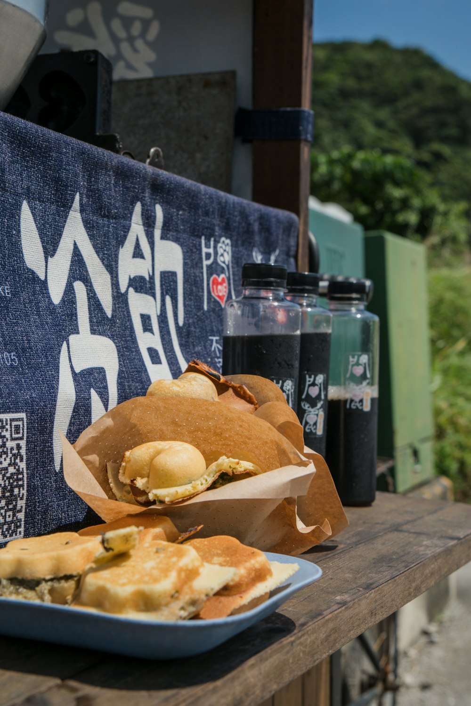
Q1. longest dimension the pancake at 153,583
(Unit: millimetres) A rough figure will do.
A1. around 84 millimeters

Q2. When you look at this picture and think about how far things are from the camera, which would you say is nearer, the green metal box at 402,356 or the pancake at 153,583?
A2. the pancake

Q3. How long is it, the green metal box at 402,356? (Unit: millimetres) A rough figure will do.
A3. around 522 millimeters

